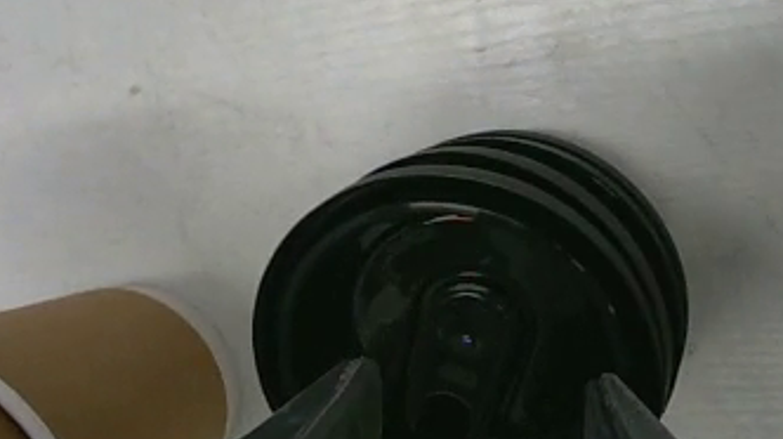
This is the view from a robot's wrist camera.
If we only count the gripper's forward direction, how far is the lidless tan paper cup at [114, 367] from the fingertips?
Approximately 4.7cm

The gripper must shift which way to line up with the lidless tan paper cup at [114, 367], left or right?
Left

